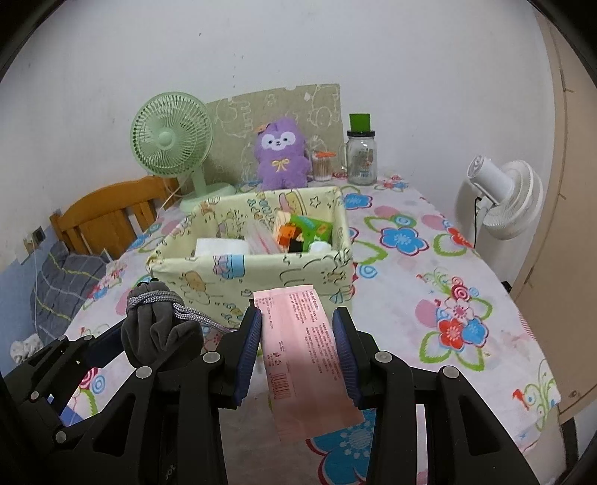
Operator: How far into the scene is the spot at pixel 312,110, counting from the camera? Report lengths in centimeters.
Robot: About 58.3 centimeters.
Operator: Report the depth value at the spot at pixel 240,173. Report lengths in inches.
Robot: About 27.7 inches.
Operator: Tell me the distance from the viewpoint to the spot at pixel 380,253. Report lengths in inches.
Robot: About 12.8 inches.
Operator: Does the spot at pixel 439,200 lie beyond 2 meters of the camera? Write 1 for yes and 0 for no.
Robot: 0
